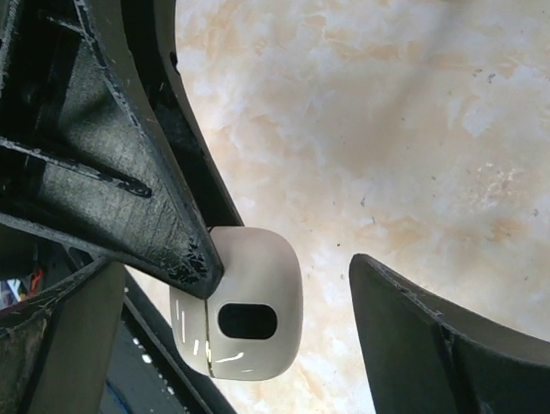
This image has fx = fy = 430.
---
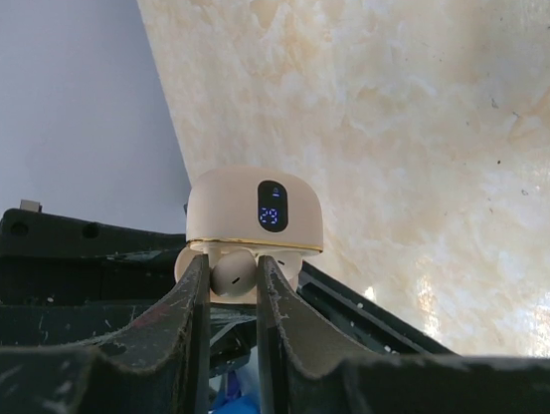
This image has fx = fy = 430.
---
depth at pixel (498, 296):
25.7 centimetres
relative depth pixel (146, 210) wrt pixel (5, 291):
54.7 centimetres
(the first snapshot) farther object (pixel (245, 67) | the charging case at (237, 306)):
Pixel (245, 67)
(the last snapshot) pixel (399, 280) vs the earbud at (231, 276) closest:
The earbud at (231, 276)
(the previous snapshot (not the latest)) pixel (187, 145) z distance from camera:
15.2 centimetres
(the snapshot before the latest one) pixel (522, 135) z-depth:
20.6 centimetres
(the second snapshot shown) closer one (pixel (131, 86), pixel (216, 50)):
Pixel (216, 50)
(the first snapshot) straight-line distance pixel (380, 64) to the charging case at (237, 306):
16.9 centimetres
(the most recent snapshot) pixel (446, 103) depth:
23.6 centimetres
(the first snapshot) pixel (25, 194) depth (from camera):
13.4 centimetres
